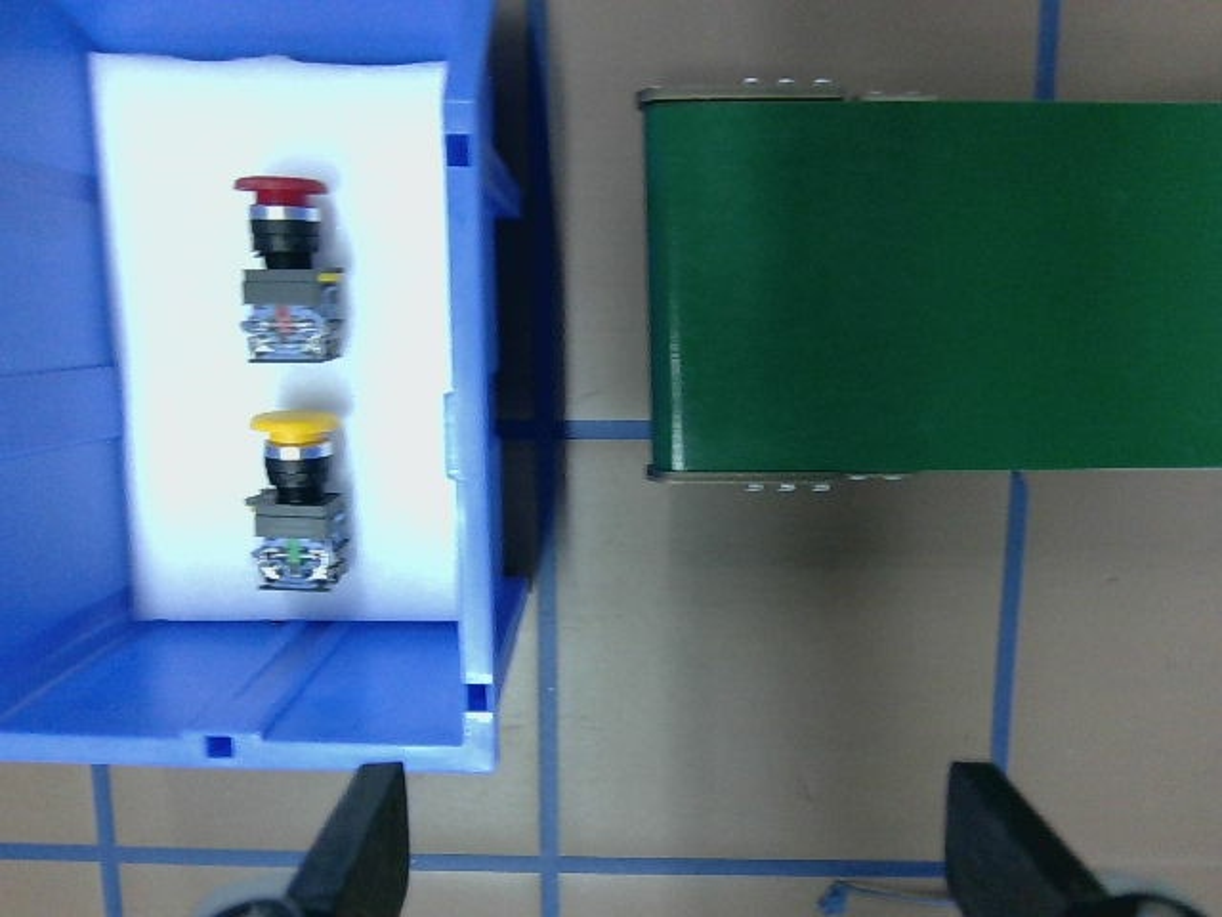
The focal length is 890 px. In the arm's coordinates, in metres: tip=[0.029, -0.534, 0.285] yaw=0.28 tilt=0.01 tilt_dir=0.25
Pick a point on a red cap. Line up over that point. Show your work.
Red cap: at (273, 190)
Where the gripper would land: (640, 510)
Offset right in the picture ~ -0.151 m
Offset up in the picture ~ 0.149 m
Picture right, in the arm's axes = (cos(yaw), sin(yaw)) = (cos(0.28), sin(0.28)) = (0.961, 0.276)
Picture up, in the arm's axes = (-sin(yaw), cos(yaw)) = (-0.276, 0.961)
Move = offset right * picture right + offset up * picture up = -0.151 * (0.961, 0.276) + 0.149 * (-0.276, 0.961) = (-0.186, 0.102) m
Goal = tip + move = (0.029, -0.534) + (-0.186, 0.102) = (-0.157, -0.432) m
Length of the move = sqrt((-0.186)**2 + 0.102**2) = 0.212 m
Lined up to begin with (within 0.02 m)? 0.212 >= 0.02, so no
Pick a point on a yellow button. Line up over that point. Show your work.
Yellow button: at (291, 428)
Where the gripper would land: (640, 510)
Offset right in the picture ~ -0.153 m
Offset up in the picture ~ 0.050 m
Picture right, in the arm's axes = (cos(yaw), sin(yaw)) = (cos(0.28), sin(0.28)) = (0.961, 0.276)
Picture up, in the arm's axes = (-sin(yaw), cos(yaw)) = (-0.276, 0.961)
Move = offset right * picture right + offset up * picture up = -0.153 * (0.961, 0.276) + 0.050 * (-0.276, 0.961) = (-0.161, 0.006) m
Goal = tip + move = (0.029, -0.534) + (-0.161, 0.006) = (-0.132, -0.528) m
Length of the move = sqrt((-0.161)**2 + 0.006**2) = 0.161 m
Lined up to begin with (within 0.02 m)? 0.161 >= 0.02, so no
